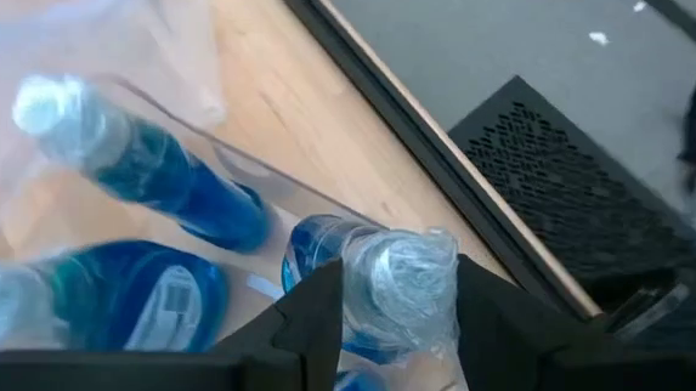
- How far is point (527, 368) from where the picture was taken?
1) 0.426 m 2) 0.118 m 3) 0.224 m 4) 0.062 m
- 4) 0.062 m
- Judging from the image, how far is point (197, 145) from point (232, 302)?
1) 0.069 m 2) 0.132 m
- 2) 0.132 m
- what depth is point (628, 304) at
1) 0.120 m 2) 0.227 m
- 2) 0.227 m
